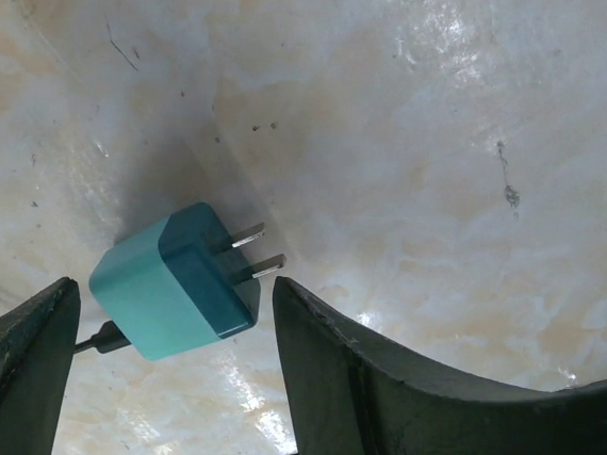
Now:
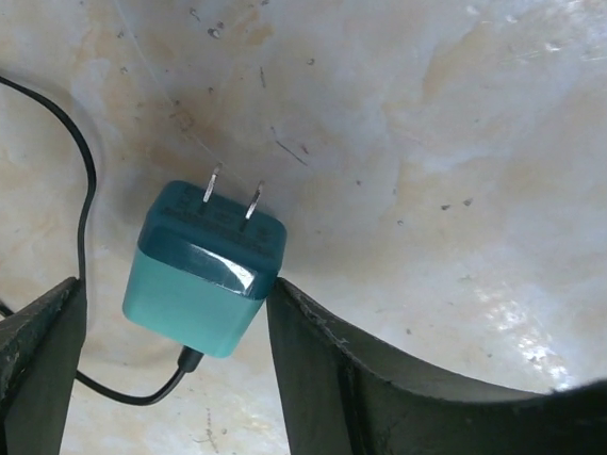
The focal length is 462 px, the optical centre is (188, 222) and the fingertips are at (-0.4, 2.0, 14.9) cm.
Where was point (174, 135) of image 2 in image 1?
[15, 21]
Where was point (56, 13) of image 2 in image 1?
out of view
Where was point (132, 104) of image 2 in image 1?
out of view
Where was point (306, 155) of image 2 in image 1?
[137, 59]
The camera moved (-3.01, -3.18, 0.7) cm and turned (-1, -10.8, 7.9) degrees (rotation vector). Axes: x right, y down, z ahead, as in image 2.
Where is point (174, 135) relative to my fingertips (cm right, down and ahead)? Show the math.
Match in image 1: (15, 21)
Lens distortion: small
With the camera's turn undone = (15, 21) rotated by (1, 10.8, -7.9) degrees = (83, 41)
Disparity in y = 41 - 135 = -94 px
Pixels from centre = 41 - 222 = -181 px
Depth = (focal length * move down - pixels from centre * move ahead) / disparity = (462 * (-3.18) - (-181) * 0.7) / (-94) = (-1469.16 - (-126.7)) / (-94) = -1342.46 / (-94) = 14.3 cm
Right of the camera = (x - centre x) * depth / focal length = (174 - 188) * 14.3 / 462 = -0.4 cm
Down from the camera = (y - centre y) * depth / focal length = (135 - 222) * 14.3 / 462 = -2.7 cm
Offset = (right, down, depth) - fingertips = (-0.4, -2.7, 14.3) - (-0.4, 2.0, 14.9) = (0.0, -4.7, -0.6) cm
Would closing now pinch that exact spot? no
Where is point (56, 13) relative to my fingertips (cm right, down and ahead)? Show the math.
Match in image 1: out of view, so can't triangulate
Estimated depth ~ 13.3 cm
Right of the camera = (x - centre x) * depth / focal length = (56 - 188) * 13.3 / 462 = -3.8 cm
Down from the camera = (y - centre y) * depth / focal length = (13 - 222) * 13.3 / 462 = -6.0 cm
Offset = (right, down, depth) - fingertips = (-3.8, -6.0, 13.3) - (-0.4, 2.0, 14.9) = (-3.4, -8.0, -1.6) cm
Would closing now pinch that exact spot? no
